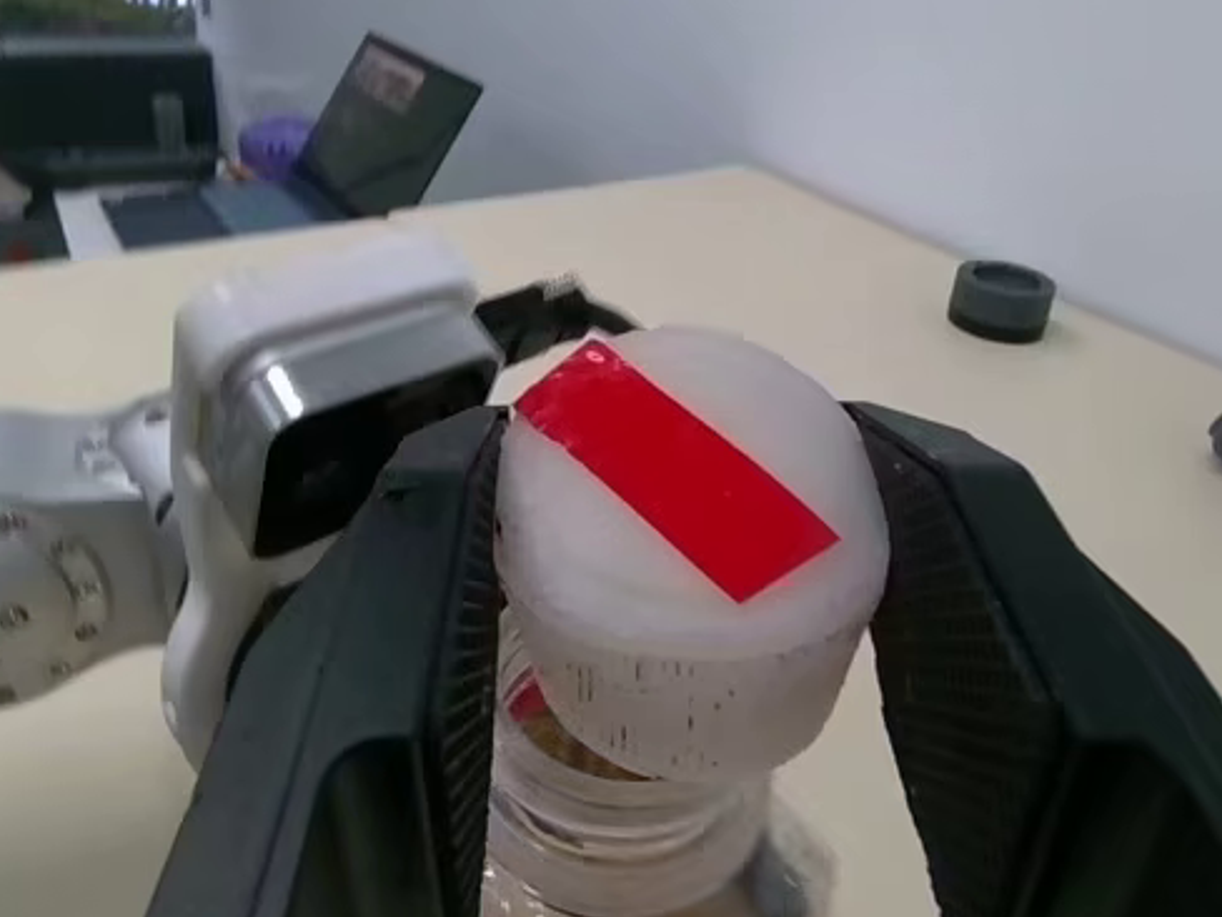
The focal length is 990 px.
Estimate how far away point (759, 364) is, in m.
0.099
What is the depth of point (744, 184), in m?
0.905
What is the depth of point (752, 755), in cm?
8.8
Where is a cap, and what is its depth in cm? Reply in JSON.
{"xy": [687, 542], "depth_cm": 8.4}
